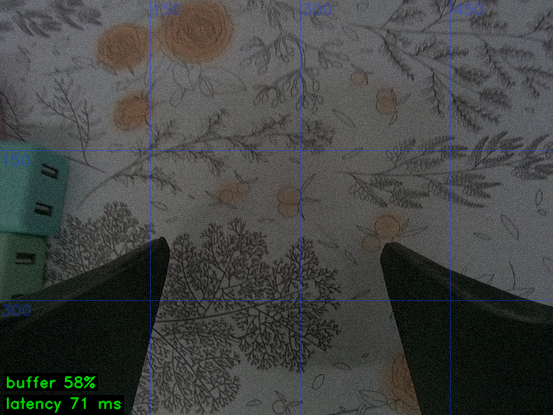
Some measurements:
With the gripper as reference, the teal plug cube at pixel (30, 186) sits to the left.
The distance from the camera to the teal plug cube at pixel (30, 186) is 14.6 centimeters.
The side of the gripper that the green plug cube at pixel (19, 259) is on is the left.
